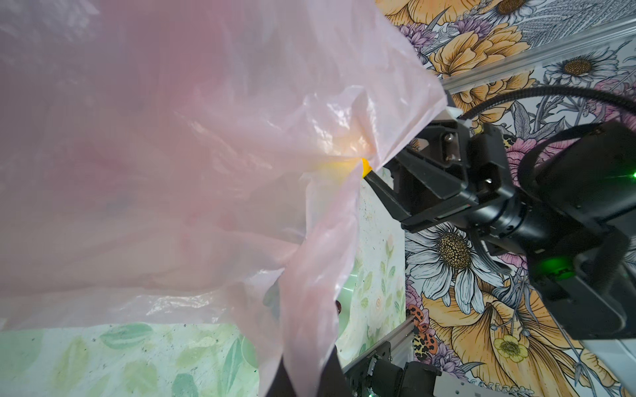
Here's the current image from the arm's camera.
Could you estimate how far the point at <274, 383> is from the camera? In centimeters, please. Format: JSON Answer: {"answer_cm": 6.3}
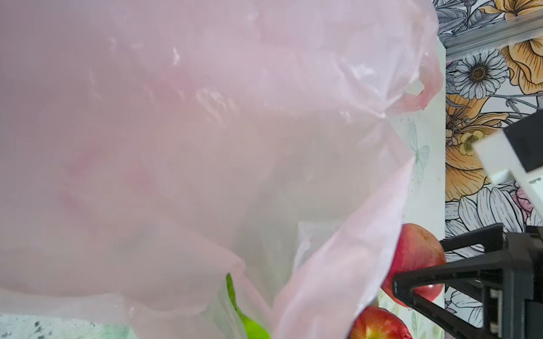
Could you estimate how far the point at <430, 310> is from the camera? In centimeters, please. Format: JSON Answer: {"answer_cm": 20.2}
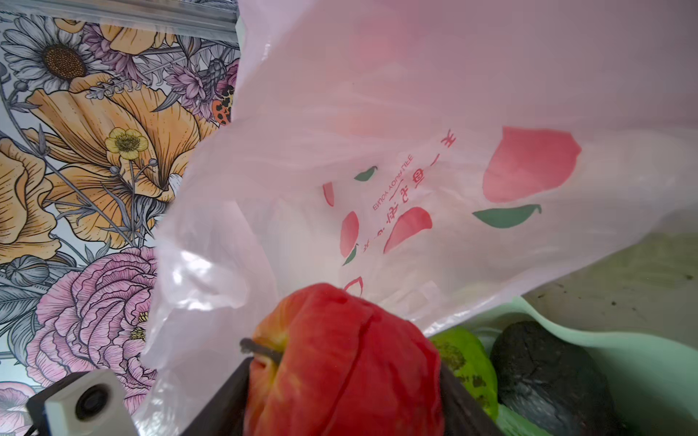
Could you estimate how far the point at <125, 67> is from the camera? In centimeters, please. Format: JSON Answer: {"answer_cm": 48.7}
